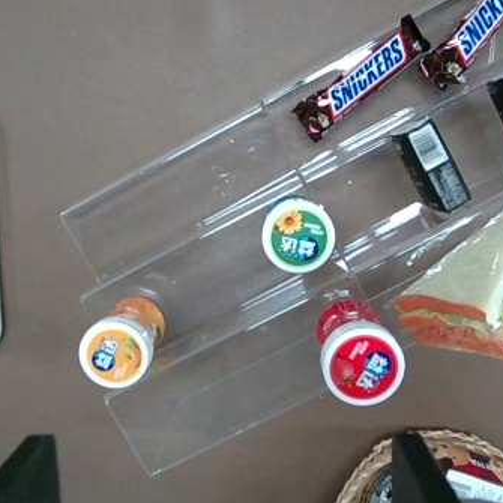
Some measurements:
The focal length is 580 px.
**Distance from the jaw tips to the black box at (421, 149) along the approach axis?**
Approx. 31.1 centimetres.

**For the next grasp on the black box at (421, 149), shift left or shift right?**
Easy: right.

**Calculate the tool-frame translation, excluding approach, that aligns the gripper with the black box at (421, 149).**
Shift 12.9 centimetres right and 8.6 centimetres up.

